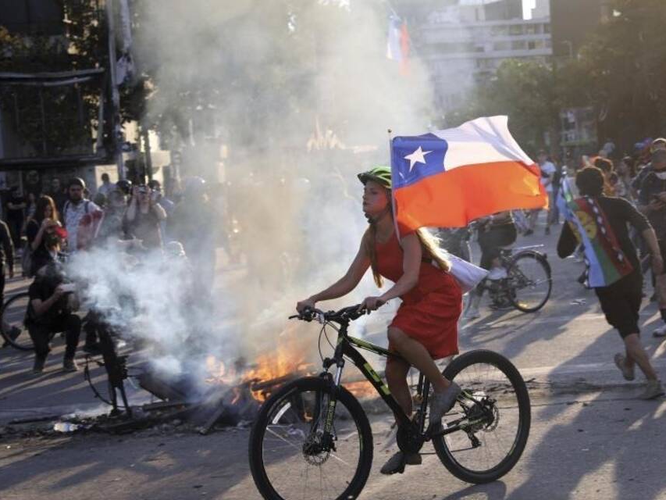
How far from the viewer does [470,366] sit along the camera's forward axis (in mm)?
5565

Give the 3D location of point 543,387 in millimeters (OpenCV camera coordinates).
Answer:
(1521, 989, 7866)

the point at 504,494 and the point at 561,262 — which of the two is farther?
the point at 561,262

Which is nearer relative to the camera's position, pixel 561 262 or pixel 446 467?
pixel 446 467

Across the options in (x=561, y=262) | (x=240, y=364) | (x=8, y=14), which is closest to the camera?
(x=240, y=364)

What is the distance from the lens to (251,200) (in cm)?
1481

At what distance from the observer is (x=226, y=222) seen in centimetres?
1429

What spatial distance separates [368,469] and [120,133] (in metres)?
19.0

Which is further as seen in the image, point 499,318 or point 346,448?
point 499,318

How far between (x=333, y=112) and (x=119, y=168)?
4.68 metres

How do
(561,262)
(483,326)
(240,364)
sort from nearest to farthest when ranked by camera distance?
(240,364) → (483,326) → (561,262)

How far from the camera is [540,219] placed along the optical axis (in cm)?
3063

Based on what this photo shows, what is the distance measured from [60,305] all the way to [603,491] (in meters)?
6.55

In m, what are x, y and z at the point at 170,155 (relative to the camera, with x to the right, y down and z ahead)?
(-4.06, -2.37, 27.15)

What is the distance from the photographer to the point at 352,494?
5153mm

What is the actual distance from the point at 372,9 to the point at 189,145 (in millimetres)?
4613

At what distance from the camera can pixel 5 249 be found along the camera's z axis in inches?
613

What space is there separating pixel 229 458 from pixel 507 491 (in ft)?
5.78

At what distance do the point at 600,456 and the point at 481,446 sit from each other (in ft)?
2.53

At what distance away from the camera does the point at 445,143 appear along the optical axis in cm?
586

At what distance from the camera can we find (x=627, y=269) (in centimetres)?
738

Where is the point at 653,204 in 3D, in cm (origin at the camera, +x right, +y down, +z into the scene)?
(299, -43, 1017)

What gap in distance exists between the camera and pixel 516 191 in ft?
19.4
